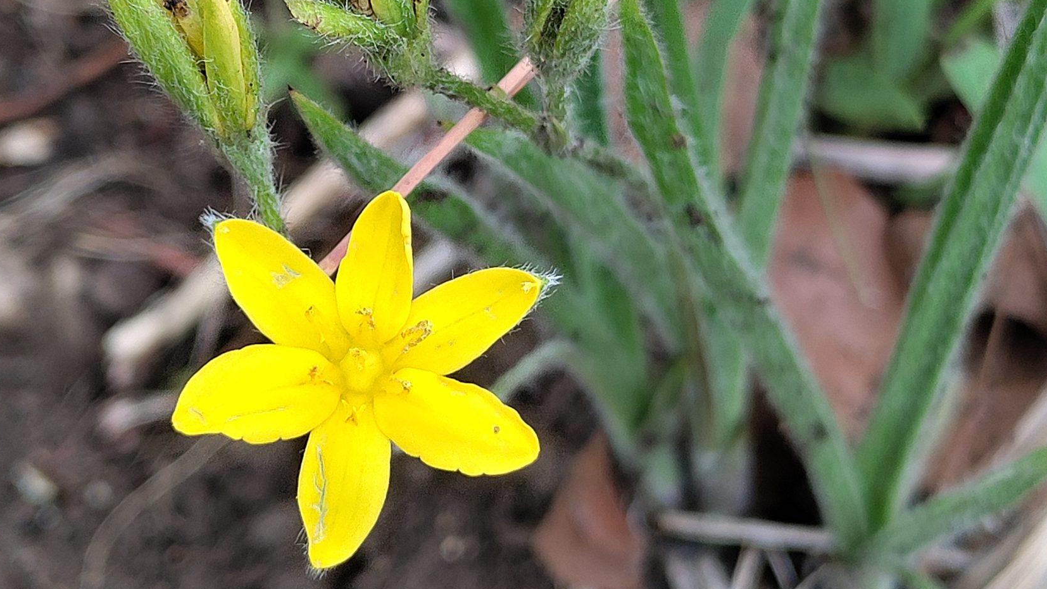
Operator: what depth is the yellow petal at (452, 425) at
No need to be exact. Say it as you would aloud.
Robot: fourteen centimetres
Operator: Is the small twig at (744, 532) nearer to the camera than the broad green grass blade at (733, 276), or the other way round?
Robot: the broad green grass blade
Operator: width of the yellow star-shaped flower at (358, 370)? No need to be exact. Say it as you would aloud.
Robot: three centimetres
